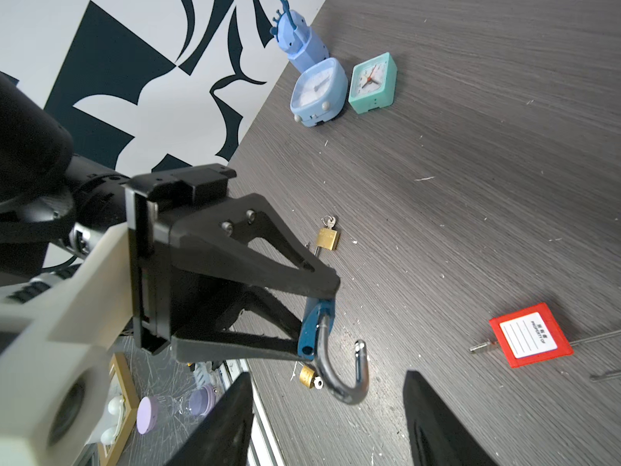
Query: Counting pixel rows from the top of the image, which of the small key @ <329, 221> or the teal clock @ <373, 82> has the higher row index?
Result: the small key
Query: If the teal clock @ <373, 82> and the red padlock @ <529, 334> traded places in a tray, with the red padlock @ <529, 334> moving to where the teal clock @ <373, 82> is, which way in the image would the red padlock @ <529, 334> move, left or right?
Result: left
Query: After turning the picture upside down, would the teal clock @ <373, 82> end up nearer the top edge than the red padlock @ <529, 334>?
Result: no
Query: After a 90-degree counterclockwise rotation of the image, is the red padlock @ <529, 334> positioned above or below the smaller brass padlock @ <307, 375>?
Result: above
